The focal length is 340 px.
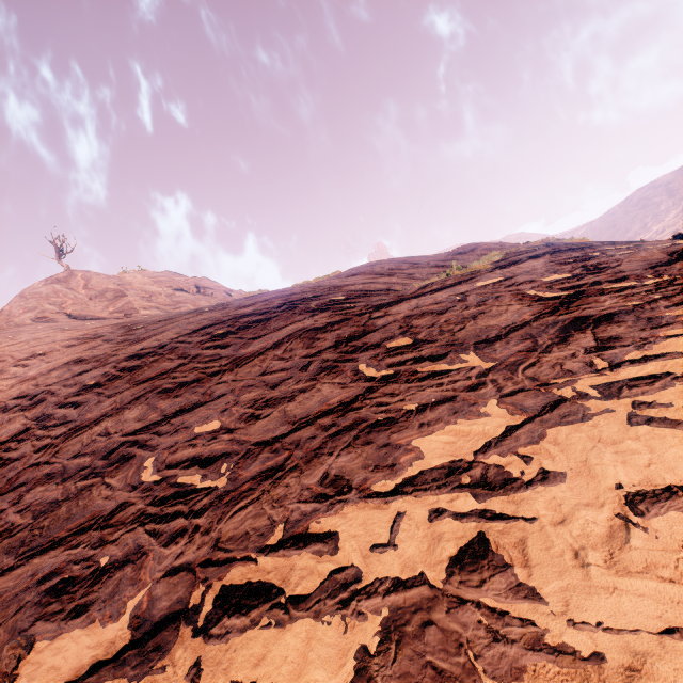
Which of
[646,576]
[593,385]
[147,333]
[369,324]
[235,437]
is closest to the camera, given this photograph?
[646,576]

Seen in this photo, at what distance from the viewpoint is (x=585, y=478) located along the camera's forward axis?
75.0 inches

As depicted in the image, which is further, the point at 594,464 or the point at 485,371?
the point at 485,371

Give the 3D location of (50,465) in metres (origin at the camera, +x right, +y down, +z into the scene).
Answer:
(-4.39, 1.88, 5.15)

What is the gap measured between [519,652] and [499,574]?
0.33 m

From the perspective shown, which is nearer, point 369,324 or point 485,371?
point 485,371

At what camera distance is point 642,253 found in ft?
19.0

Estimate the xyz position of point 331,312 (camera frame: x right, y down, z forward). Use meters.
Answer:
(-0.23, -0.65, 7.58)

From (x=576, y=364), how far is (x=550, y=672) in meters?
2.62

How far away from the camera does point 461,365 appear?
4.02 metres

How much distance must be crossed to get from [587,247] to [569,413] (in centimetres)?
710

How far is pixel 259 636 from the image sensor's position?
66.8 inches

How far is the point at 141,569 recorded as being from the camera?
263 centimetres

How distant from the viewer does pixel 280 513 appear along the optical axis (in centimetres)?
262

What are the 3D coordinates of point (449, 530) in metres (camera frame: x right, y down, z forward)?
(0.61, 1.06, 1.91)

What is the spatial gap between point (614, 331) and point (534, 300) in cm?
171

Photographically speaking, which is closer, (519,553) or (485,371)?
(519,553)

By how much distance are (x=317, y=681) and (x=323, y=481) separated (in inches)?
57.3

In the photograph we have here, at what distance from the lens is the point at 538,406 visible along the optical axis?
8.87 ft

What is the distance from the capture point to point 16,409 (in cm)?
765

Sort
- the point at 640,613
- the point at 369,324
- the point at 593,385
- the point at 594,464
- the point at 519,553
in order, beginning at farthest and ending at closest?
1. the point at 369,324
2. the point at 593,385
3. the point at 594,464
4. the point at 519,553
5. the point at 640,613

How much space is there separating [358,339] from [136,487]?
12.1 feet

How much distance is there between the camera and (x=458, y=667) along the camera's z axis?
1.26 meters
